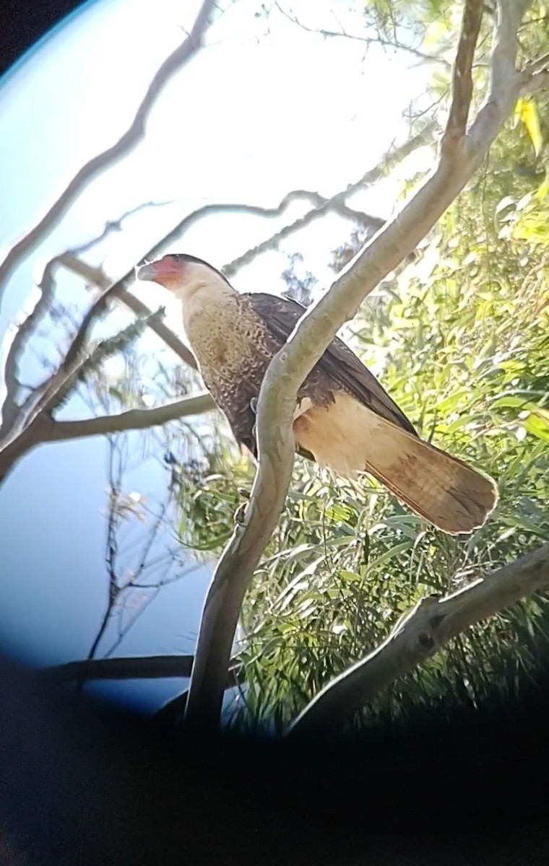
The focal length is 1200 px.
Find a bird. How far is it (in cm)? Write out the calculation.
Position in the image: (324, 395)
Edges: (142, 265), (483, 523)
Size in pixels = √((483 - 142)² + (523 - 265)²) = 428 px
Actual size ≈ 54.0 cm
Distance = focal length × actual size / size in pixels = 1200 × 54.0 / 428 = 151.4 cm
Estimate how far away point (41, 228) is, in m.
1.615
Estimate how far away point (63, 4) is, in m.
1.605
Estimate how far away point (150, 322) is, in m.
1.585
